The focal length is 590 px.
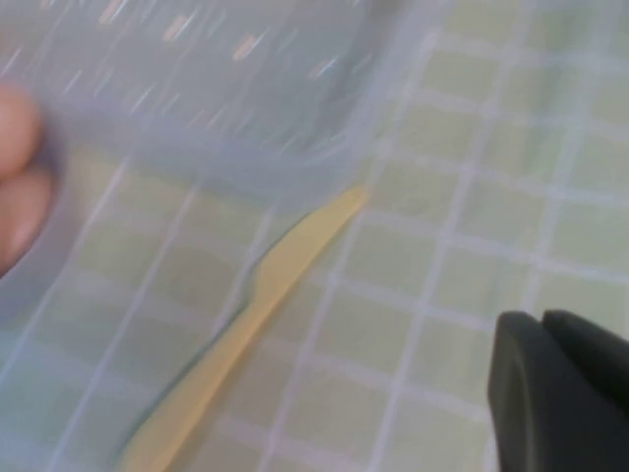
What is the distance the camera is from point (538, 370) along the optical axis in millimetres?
92

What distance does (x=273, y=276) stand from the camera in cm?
30.8

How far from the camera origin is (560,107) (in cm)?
32.8

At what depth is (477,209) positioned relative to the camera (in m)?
0.311

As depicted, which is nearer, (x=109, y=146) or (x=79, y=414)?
(x=79, y=414)

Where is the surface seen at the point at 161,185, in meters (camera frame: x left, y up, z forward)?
(0.082, 0.033, 0.337)

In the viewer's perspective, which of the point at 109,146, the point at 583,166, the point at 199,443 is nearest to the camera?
the point at 199,443

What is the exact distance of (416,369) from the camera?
0.281 metres

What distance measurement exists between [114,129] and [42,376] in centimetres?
14.6

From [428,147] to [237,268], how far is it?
12.5 centimetres

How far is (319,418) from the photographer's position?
0.276 m

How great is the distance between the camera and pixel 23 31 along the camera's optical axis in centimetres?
39.3

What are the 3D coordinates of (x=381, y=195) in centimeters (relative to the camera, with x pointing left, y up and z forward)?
(-4.1, 2.6, 32.0)

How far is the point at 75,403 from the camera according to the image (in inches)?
11.44

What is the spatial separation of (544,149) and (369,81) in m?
0.105

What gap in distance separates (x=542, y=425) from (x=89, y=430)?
25.4 centimetres

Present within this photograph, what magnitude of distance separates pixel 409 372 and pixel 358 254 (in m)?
0.065

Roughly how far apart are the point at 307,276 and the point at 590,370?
0.718 ft

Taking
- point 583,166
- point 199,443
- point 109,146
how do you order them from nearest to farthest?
point 199,443
point 583,166
point 109,146

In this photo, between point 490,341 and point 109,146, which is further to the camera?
point 109,146

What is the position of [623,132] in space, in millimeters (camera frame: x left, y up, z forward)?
(-168, 59, 317)

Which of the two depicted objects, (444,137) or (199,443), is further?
(444,137)

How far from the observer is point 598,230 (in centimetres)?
29.9
